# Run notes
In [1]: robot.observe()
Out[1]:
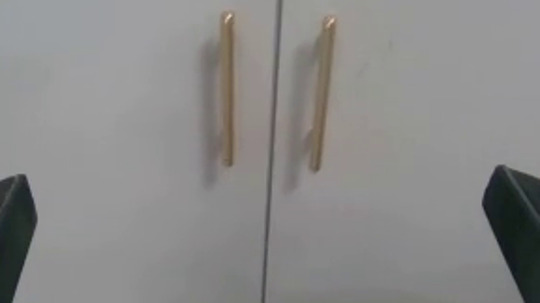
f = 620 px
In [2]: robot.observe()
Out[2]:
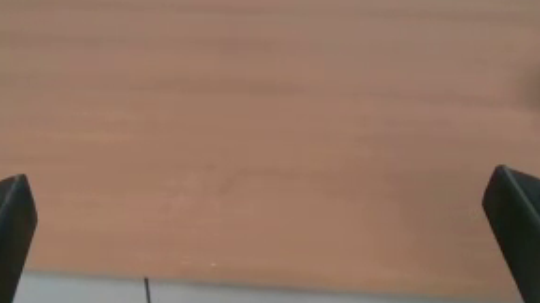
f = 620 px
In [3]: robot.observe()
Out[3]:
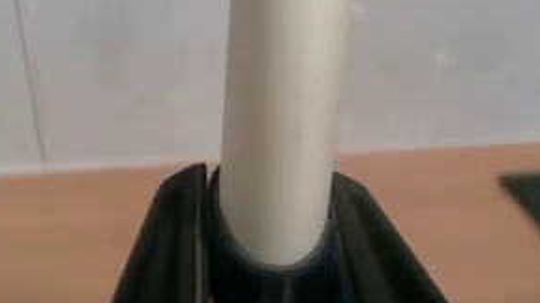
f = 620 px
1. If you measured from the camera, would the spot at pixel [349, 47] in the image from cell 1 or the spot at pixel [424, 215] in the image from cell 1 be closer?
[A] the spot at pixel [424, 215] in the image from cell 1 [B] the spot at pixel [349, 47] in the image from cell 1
B
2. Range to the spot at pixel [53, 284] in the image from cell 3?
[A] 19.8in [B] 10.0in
A
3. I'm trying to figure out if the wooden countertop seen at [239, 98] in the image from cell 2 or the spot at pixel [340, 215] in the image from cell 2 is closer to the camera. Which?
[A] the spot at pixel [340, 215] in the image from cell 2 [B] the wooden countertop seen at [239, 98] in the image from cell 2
A
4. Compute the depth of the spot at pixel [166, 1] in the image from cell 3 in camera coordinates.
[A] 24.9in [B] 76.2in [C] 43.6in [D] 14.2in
A
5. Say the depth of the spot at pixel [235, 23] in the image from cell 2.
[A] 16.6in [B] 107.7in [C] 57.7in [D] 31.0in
D
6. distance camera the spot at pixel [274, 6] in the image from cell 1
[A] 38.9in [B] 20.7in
B
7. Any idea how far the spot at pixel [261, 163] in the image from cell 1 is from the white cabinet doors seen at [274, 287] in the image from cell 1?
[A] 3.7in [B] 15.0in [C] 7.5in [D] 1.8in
C
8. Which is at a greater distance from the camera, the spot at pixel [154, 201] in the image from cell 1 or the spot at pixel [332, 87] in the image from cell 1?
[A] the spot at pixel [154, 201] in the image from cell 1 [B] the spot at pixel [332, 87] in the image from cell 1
A
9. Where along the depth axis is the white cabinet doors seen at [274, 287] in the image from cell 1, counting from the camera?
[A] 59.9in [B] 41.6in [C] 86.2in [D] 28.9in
D
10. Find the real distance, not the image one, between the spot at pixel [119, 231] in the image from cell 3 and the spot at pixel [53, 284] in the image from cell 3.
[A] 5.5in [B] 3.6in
B
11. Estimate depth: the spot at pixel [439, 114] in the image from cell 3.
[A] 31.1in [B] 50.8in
A
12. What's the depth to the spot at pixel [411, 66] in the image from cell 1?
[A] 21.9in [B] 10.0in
A
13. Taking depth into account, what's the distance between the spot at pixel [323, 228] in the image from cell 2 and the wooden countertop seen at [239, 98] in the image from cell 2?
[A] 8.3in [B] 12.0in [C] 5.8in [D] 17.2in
A
